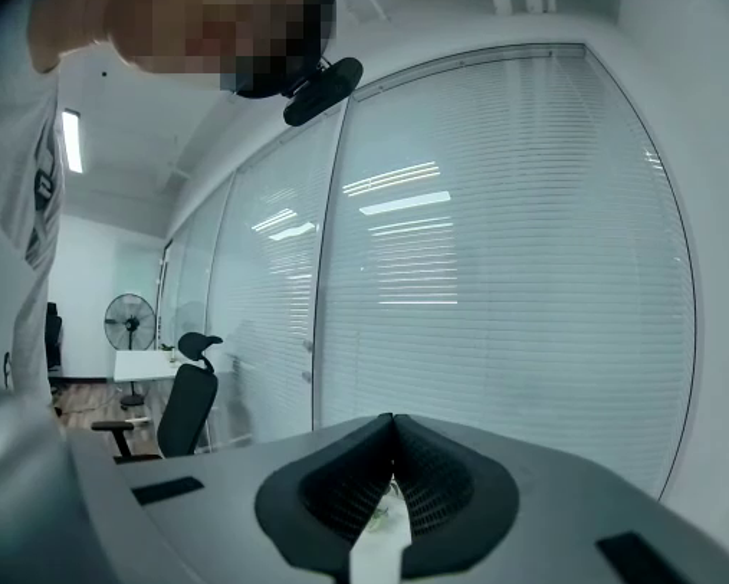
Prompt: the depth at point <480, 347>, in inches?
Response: about 18.8 inches

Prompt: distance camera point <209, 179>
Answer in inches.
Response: about 84.0 inches

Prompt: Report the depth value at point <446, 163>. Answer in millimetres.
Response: about 604 millimetres

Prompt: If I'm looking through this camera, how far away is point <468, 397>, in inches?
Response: about 18.6 inches

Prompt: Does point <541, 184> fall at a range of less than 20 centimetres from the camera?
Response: no

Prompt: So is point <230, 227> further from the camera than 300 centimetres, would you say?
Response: no

